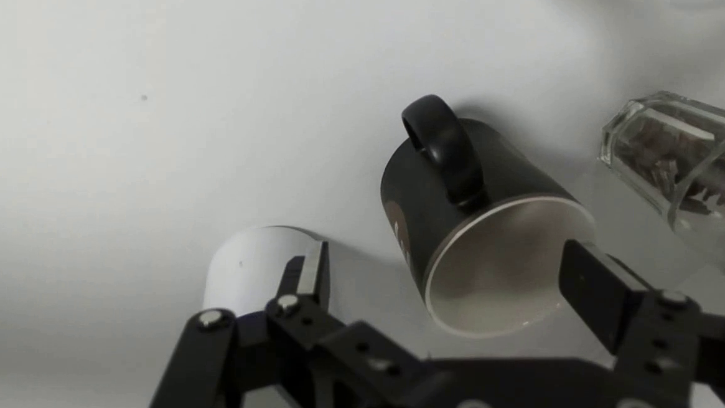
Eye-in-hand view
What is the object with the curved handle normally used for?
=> Drinking hot beverages
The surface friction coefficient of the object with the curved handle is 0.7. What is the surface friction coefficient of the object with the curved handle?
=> Its surface friction coefficient is 0.7.
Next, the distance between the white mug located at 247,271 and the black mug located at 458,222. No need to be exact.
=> 12 centimeters
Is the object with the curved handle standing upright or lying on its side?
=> It is lying on its side.
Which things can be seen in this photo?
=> A black mug, a white rounded object, a clear glass container and a black gripper are in view on a white surface.
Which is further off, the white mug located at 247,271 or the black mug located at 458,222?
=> the white mug
